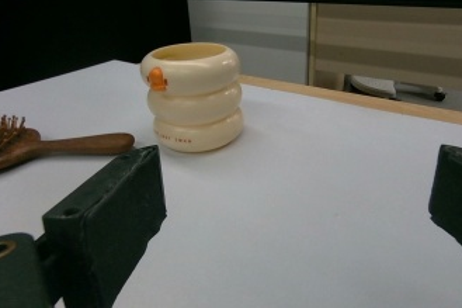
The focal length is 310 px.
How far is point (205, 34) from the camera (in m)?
1.745
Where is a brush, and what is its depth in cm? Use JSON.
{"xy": [37, 144], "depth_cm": 32.0}
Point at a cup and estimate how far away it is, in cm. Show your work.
Position in the image: (191, 97)
Endpoints: (148, 102), (240, 92)
Size in the image = sqrt((240 - 148)^2 + (102 - 92)^2) = 93 px
Real size ≈ 9.5 cm
Distance from the camera = focal length * real size / size in the image = 310 * 9.5 / 93 = 31.7 cm
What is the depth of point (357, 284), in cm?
18.9
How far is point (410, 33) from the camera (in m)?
1.272
